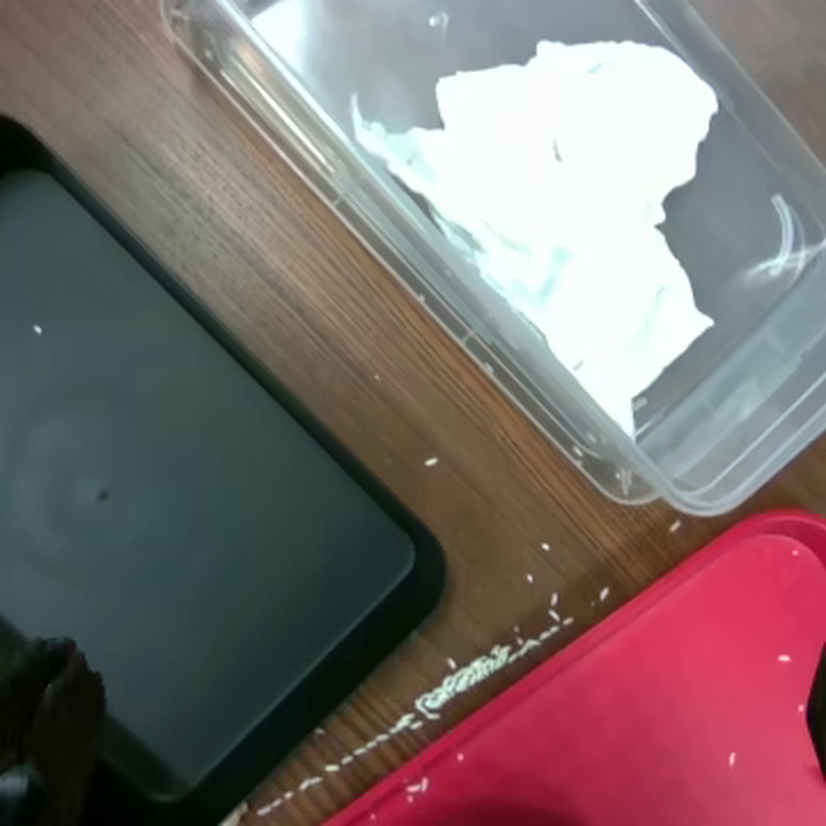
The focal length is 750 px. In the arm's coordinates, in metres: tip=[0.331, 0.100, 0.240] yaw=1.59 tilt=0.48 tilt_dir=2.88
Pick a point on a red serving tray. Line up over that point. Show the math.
Red serving tray: at (645, 733)
Going straight down, the gripper lands at: (378, 490)
Error right in the picture ≈ 0.131 m
Error up in the picture ≈ -0.121 m
Picture right, in the arm's axes = (cos(yaw), sin(yaw)) = (cos(1.59), sin(1.59)) = (-0.019, 1.000)
Picture up, in the arm's axes = (-sin(yaw), cos(yaw)) = (-1.000, -0.019)
Move = error right × picture right + error up × picture up = 0.131 × (-0.019, 1.000) + (-0.121) × (-1.000, -0.019) = (0.119, 0.133) m
New position = tip + move = (0.331, 0.100) + (0.119, 0.133) = (0.450, 0.233) m
Length of the move = √(0.119² + 0.133²) = 0.178 m
Lined up before the move (within 0.02 m)? 0.178 ≥ 0.02, so no
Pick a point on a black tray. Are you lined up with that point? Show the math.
Black tray: at (24, 460)
Going straight down, the gripper lands at: (378, 490)
Error right in the picture ≈ -0.153 m
Error up in the picture ≈ 0.014 m
Picture right, in the arm's axes = (cos(yaw), sin(yaw)) = (cos(1.59), sin(1.59)) = (-0.019, 1.000)
Picture up, in the arm's axes = (-sin(yaw), cos(yaw)) = (-1.000, -0.019)
Move = error right × picture right + error up × picture up = -0.153 × (-0.019, 1.000) + 0.014 × (-1.000, -0.019) = (-0.011, -0.153) m
New position = tip + move = (0.331, 0.100) + (-0.011, -0.153) = (0.320, -0.053) m
Length of the move = √((-0.011)² + (-0.153)²) = 0.153 m
Lined up (within 0.02 m)? 0.153 ≥ 0.02, so no
